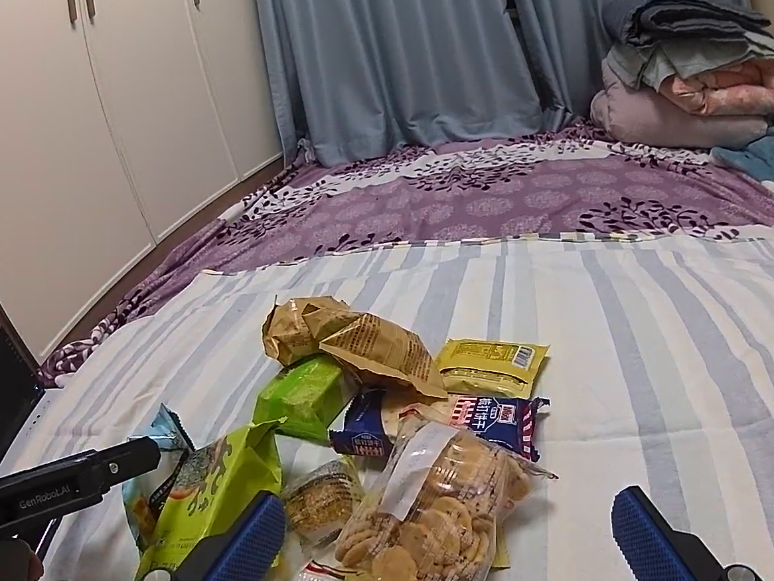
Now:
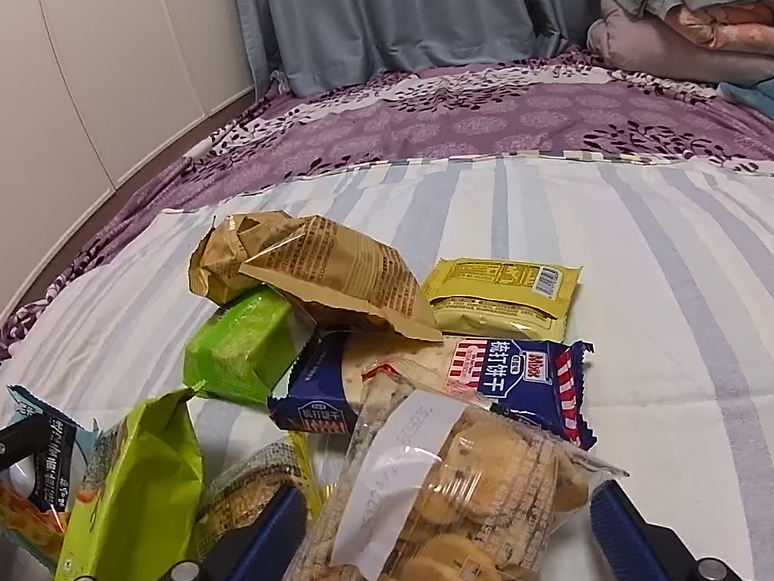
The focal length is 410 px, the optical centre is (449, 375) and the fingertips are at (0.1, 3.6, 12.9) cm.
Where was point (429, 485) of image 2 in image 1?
[435, 467]
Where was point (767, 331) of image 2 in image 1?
[691, 384]
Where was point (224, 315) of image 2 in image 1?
[289, 373]
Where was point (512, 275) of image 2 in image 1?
[499, 353]
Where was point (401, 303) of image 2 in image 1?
[421, 372]
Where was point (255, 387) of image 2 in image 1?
[315, 425]
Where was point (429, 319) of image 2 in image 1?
[439, 383]
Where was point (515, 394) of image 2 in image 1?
[491, 430]
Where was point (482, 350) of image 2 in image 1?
[473, 404]
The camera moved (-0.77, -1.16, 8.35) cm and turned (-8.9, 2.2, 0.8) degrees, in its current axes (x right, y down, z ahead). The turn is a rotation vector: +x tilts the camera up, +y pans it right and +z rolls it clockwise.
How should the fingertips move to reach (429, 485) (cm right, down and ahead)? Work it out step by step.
Same point in image 1: (435, 467)
Lens distortion: small
With the camera's turn undone = (435, 467) rotated by (8.9, -2.2, -0.8) degrees = (420, 402)
Disparity in y = 402 − 485 = -83 px
Pixels from centre = 402 − 375 = 27 px
Depth = (focal length × move down − pixels from centre × move ahead) ÷ disparity = (410 × (-1.16) − 27 × 8.35) ÷ (-83) = (-475.6 − 225.45) ÷ (-83) = -701.05 ÷ (-83) = 8.4 cm
Right of the camera = (x − centre x) × depth ÷ focal length = (429 − 449) × 8.4 ÷ 410 = -0.4 cm
Down from the camera = (y − centre y) × depth ÷ focal length = (485 − 375) × 8.4 ÷ 410 = 2.3 cm
Offset = (right, down, depth) − fingertips = (-0.4, 2.3, 8.4) − (0.1, 3.6, 12.9) = (-0.5, -1.3, -4.5) cm
Between the fingers? no
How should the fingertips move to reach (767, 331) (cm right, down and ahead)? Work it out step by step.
Same point in image 1: (691, 384)
Lens distortion: too large to triangulate
Depth by eye ≈ 15.8 cm
Right of the camera ≈ 15.9 cm
Down from the camera ≈ -2.2 cm
Offset = (right, down, depth) − fingertips = (15.9, -2.2, 15.8) − (0.1, 3.6, 12.9) = (15.8, -5.8, 2.9) cm
Between the fingers? no
